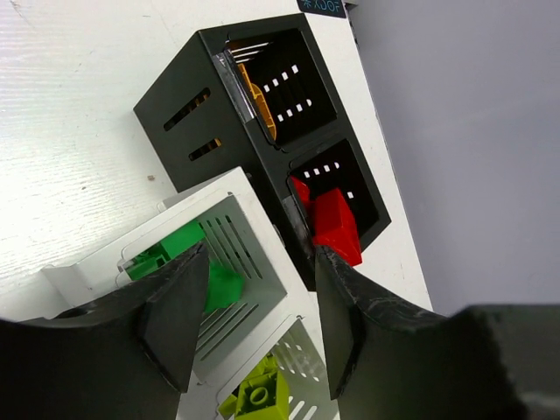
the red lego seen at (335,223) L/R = right
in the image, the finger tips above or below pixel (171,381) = above
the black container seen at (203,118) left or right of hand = left
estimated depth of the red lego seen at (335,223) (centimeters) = 22.7
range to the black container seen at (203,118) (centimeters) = 24.1
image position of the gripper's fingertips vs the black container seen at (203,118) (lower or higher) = lower
